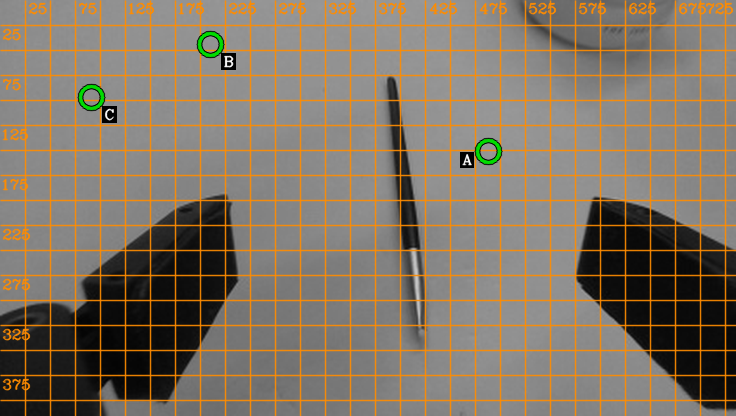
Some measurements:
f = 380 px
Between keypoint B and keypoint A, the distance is 180 millimetres.
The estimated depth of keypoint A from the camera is 211 millimetres.
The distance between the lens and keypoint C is 205 millimetres.
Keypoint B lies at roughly 232 millimetres from the camera.
